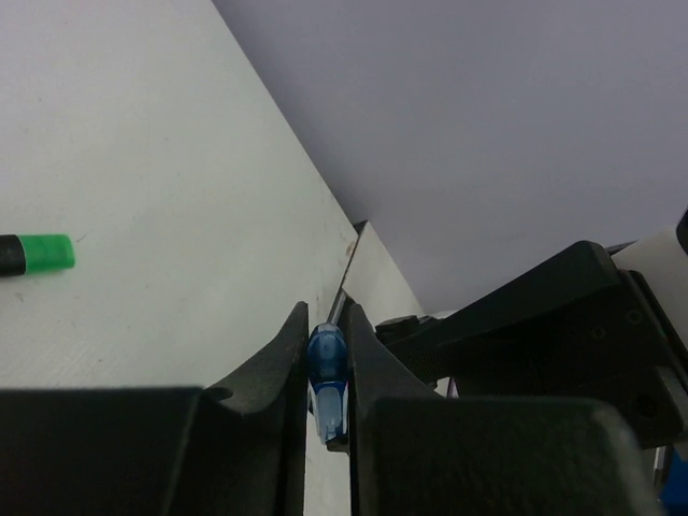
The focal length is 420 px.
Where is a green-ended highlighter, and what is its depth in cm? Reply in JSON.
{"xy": [25, 253], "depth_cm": 27.0}
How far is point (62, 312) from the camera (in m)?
0.29
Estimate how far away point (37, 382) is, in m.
0.27
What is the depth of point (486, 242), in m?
0.75
